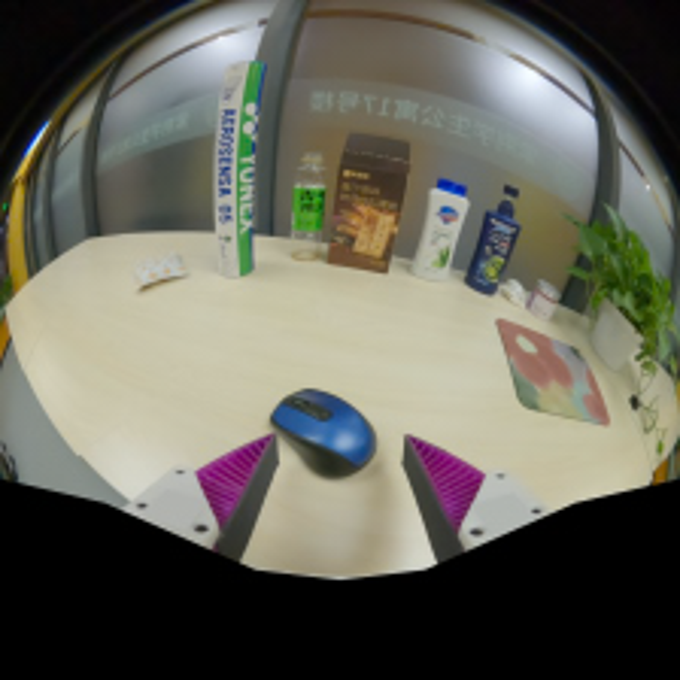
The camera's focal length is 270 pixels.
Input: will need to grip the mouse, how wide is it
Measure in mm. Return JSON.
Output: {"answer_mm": 56}
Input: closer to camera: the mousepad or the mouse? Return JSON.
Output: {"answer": "mouse"}
